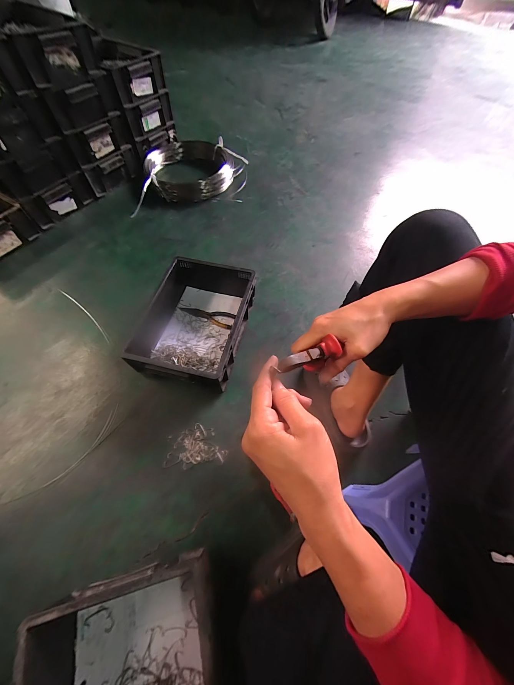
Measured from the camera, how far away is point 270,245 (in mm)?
926

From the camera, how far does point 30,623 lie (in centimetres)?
34.6

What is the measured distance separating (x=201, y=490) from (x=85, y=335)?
0.540 metres

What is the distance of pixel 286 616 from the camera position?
327mm

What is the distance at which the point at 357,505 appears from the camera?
472 mm

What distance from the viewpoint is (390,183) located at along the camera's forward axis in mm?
1178

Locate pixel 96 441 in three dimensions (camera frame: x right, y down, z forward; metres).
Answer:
(-0.377, 0.234, 0.593)

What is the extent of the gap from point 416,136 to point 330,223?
92.8 centimetres

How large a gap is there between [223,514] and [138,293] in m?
0.703

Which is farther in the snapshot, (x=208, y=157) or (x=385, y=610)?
(x=208, y=157)

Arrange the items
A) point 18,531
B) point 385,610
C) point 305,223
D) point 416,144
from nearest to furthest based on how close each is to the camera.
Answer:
point 385,610 → point 18,531 → point 305,223 → point 416,144

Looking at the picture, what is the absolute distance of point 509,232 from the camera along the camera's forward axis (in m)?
1.485

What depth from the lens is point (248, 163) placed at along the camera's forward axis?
1154 mm

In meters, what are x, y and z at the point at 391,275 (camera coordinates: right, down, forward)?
(0.225, -0.111, 0.420)

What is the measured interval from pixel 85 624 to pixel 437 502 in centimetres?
59.6

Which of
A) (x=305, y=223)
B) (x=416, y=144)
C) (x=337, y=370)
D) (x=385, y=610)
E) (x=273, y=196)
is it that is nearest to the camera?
(x=385, y=610)

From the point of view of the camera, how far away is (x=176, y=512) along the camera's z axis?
52.0cm

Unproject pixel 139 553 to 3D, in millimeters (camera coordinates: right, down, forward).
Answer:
(-225, 405, 483)

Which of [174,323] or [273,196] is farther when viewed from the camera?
[273,196]

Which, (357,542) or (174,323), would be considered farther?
(174,323)

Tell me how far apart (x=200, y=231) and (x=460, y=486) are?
1.025 meters

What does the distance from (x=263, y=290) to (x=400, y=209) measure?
3.273 feet

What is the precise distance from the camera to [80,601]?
36.0 cm
